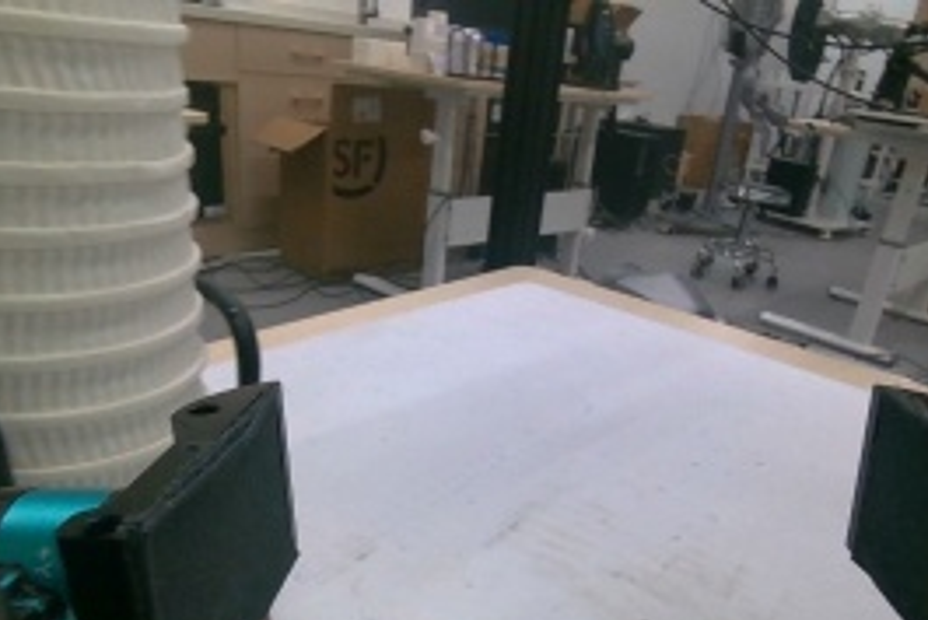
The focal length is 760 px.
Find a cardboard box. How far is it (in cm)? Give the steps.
Location: (358, 159)
Edges: (343, 85), (343, 271)
Size in pixels = 271 - 85 = 186 px
True size ≈ 59.5 cm
Distance = focal length * true size / size in pixels = 760 * 59.5 / 186 = 243.1 cm
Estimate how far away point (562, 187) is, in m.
2.87
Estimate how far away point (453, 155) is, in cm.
224.6
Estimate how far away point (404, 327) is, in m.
0.58
